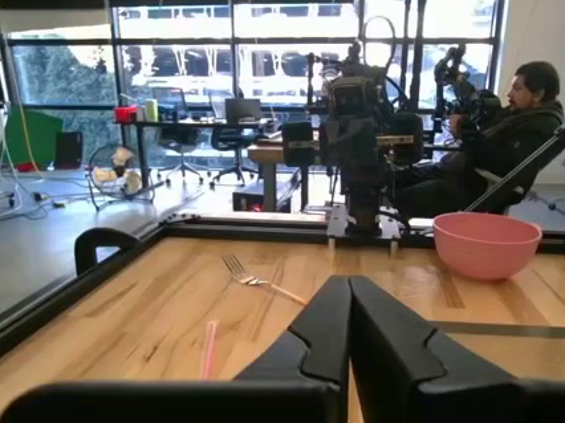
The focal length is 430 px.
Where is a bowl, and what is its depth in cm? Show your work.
Position in the image: (486, 243)
Endpoints: (436, 241), (534, 252)
Apparent span = sqrt((534 - 436)^2 + (252 - 241)^2) = 99 px
Real span: about 13.4 cm
Distance = focal length * real span / apparent span = 430 * 13.4 / 99 = 58.2 cm
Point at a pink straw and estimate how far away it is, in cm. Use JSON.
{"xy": [215, 322], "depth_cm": 50.7}
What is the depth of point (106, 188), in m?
4.384
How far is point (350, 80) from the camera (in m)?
0.597
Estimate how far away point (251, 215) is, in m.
0.906
